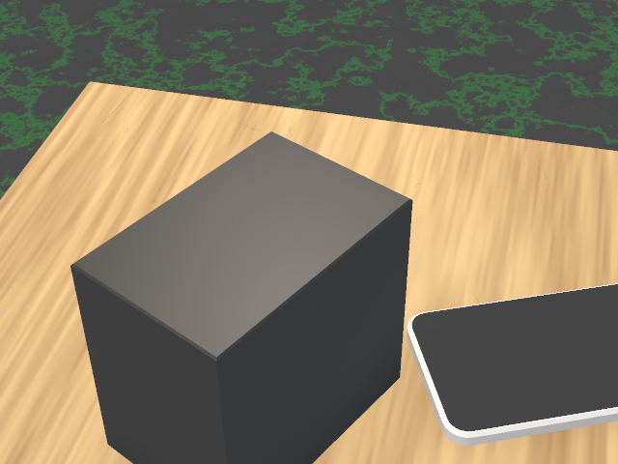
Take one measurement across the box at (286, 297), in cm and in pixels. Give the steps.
Real span ≈ 12.9 cm
Opposite edges: (77, 297), (405, 297)
Span in the image = 405 - 77 = 328 px
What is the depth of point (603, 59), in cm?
199.0
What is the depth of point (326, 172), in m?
0.399
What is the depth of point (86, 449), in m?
0.423
